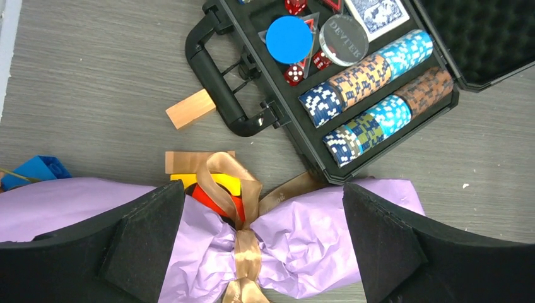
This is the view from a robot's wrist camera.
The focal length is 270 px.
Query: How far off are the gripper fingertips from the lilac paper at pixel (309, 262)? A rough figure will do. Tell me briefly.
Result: Roughly 16cm.
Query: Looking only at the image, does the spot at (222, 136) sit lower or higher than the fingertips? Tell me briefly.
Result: In the image, the spot at (222, 136) appears higher than the fingertips.
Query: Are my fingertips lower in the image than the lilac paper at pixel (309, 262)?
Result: No.
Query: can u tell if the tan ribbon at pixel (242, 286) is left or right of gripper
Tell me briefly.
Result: My answer: left.
